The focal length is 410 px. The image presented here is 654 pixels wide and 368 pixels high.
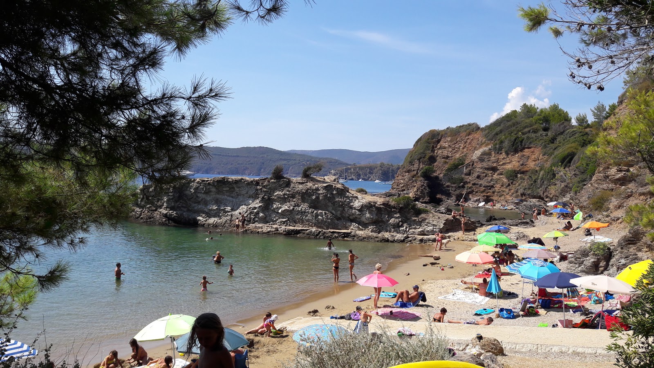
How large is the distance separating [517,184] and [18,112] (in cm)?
6183

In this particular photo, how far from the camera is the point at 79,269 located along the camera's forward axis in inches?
776

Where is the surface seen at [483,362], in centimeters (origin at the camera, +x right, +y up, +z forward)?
(225, -257, 595)

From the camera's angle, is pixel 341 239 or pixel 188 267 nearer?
pixel 188 267

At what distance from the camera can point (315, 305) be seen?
1464cm

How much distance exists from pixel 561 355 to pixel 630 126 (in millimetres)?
5394

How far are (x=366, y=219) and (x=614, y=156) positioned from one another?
2295 centimetres

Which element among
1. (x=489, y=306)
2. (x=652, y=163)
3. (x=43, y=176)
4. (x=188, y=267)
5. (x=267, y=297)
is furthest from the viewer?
(x=188, y=267)

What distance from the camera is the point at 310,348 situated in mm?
5363

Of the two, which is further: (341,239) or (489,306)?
(341,239)

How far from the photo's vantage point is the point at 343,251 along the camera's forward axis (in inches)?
1017

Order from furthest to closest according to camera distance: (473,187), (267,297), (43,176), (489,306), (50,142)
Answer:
(473,187) > (267,297) > (489,306) > (43,176) > (50,142)

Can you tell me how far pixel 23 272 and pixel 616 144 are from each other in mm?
11121

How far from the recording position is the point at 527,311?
11359mm

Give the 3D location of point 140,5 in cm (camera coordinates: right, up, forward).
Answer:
(-196, 187, 434)

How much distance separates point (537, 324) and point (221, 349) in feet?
32.8

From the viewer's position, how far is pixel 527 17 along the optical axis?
267 inches

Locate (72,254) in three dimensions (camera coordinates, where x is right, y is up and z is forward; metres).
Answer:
(-14.58, -4.06, 23.70)

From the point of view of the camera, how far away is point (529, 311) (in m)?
11.3

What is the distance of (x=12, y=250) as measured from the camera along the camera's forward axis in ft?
15.8

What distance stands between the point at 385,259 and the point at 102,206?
19.4m

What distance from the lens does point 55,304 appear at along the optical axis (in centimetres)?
1391

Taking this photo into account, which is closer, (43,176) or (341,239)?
(43,176)
